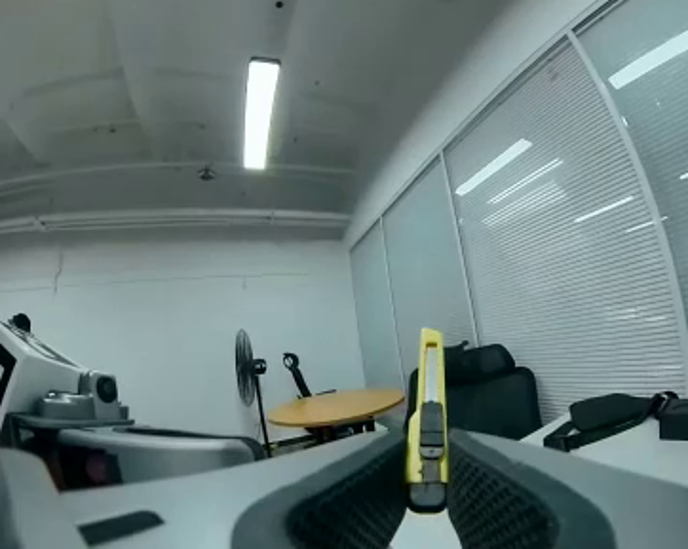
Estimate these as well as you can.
### How much distance separates the camera from point (476, 78), in m? Reply in plain English.
Looking through the camera, point (476, 78) is about 1.41 metres away.

### Which object, the knife near (426, 411) or point (671, 135), has more distance to the camera? Reply in plain English.
In this photo, of the knife near (426, 411) and point (671, 135), the more distant one is point (671, 135).

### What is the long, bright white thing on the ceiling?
It is a ceiling light.

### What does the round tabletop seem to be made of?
It seems to be made of wood or a wood-look material.

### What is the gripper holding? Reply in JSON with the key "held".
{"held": "yellow utility knife"}

### distance from camera to point (599, 181), in m? Reply in plain English.
From where the picture was taken, point (599, 181) is about 0.78 metres away.

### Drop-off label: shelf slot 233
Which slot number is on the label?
Slot 233

